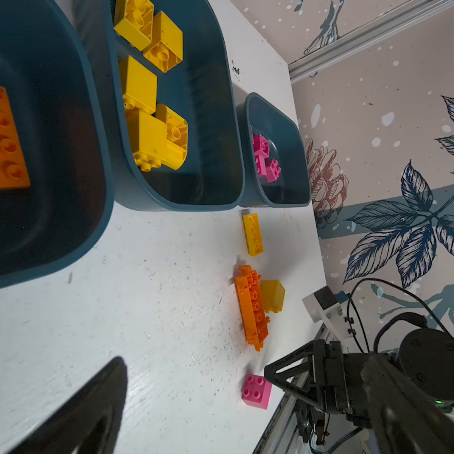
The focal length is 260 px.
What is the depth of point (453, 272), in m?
0.649
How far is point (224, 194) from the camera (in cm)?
31.0
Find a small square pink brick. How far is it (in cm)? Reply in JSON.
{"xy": [255, 393], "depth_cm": 34.5}
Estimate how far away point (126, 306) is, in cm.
23.2
